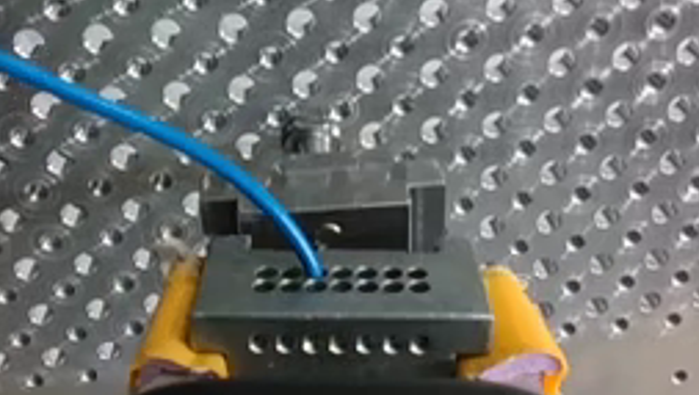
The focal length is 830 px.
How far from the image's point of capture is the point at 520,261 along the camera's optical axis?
29.9 cm

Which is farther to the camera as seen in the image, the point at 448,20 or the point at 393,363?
the point at 448,20

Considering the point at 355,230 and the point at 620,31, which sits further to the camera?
the point at 620,31

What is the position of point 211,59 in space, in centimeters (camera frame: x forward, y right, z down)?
(25.1, -4.2, -4.2)

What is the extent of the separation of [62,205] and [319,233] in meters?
0.151

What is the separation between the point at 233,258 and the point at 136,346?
0.519 feet

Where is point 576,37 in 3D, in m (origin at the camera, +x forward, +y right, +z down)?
(0.257, 0.070, -0.050)

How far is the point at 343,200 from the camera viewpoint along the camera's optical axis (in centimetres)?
14.9

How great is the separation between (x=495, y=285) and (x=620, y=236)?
14.4 centimetres

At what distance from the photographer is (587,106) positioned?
269 mm

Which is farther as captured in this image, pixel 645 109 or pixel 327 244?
pixel 645 109

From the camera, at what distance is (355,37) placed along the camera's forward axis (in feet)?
0.822

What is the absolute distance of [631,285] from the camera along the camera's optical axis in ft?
1.015

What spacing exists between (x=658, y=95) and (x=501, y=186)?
0.189ft

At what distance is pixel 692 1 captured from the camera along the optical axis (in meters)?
0.254

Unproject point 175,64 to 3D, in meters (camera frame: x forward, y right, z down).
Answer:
(0.250, -0.053, -0.040)

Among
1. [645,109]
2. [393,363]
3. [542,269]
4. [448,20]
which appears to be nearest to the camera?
[393,363]

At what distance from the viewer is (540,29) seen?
10.04 inches

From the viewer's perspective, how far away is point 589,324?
1.040 feet

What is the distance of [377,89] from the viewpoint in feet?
0.854

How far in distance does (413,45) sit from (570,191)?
3.08 inches

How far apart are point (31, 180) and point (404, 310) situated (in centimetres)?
16.8

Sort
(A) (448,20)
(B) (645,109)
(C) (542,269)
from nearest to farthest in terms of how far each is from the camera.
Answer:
(A) (448,20), (B) (645,109), (C) (542,269)
